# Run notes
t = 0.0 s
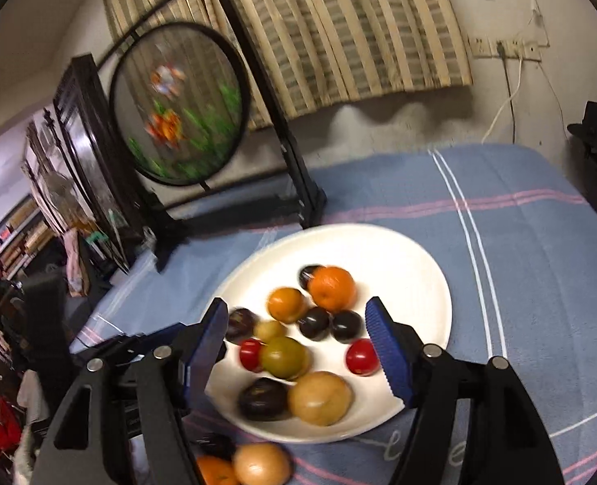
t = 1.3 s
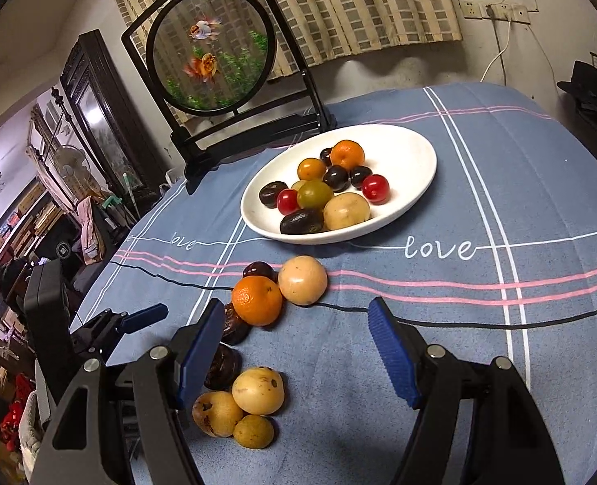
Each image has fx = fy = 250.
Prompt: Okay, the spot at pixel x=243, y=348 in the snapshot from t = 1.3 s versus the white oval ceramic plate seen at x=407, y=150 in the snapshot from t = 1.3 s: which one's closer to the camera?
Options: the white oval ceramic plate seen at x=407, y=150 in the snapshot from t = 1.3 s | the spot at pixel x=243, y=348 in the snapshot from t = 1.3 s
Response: the spot at pixel x=243, y=348 in the snapshot from t = 1.3 s

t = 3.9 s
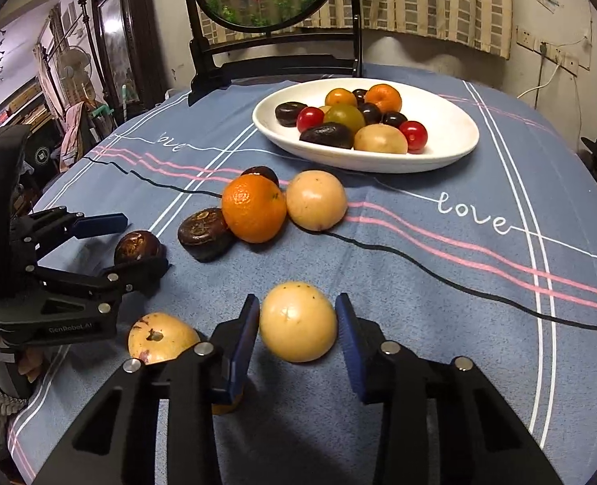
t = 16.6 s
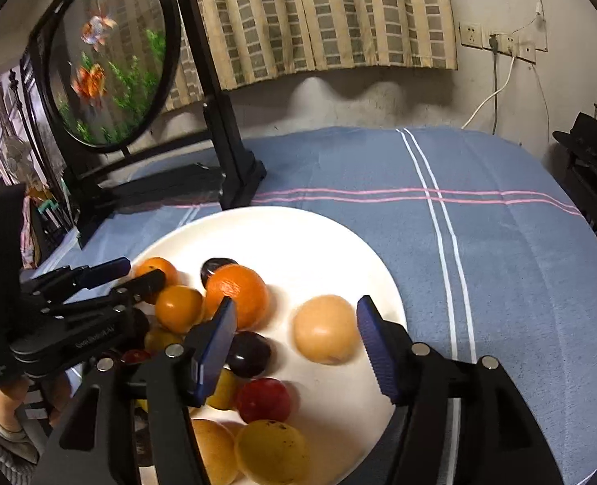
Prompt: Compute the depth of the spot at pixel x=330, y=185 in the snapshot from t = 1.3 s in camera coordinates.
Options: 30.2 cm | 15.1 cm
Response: 30.2 cm

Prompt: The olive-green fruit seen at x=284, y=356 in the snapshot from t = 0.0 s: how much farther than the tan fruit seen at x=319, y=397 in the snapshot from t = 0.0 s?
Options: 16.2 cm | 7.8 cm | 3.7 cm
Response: 3.7 cm

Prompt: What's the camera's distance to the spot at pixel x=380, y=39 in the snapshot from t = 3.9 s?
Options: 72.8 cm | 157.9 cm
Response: 72.8 cm

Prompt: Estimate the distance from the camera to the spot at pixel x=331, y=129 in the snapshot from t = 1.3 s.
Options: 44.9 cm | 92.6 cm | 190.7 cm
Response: 44.9 cm

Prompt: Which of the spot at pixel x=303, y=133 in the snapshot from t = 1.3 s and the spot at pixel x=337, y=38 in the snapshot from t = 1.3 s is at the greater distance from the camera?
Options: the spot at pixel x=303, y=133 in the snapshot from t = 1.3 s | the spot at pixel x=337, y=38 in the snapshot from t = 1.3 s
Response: the spot at pixel x=337, y=38 in the snapshot from t = 1.3 s

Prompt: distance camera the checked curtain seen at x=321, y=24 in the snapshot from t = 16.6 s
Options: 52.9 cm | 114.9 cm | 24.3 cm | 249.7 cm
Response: 52.9 cm

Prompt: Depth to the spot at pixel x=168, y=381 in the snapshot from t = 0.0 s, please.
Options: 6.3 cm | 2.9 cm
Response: 6.3 cm

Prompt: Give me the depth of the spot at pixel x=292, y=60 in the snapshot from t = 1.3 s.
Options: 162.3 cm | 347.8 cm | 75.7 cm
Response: 75.7 cm

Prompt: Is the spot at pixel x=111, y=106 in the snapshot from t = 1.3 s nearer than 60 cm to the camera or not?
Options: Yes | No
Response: No

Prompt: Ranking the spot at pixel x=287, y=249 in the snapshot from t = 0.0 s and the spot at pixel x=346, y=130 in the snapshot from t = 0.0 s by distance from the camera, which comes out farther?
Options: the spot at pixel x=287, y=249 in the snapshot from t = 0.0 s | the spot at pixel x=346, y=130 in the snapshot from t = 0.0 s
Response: the spot at pixel x=346, y=130 in the snapshot from t = 0.0 s

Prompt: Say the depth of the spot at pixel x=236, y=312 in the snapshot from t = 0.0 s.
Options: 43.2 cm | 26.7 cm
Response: 26.7 cm

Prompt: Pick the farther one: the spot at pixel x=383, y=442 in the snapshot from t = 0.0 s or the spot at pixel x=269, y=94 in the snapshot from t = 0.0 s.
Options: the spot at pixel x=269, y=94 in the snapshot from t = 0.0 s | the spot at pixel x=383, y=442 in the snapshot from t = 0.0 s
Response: the spot at pixel x=269, y=94 in the snapshot from t = 0.0 s

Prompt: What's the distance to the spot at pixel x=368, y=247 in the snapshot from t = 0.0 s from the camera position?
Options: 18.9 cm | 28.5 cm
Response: 28.5 cm

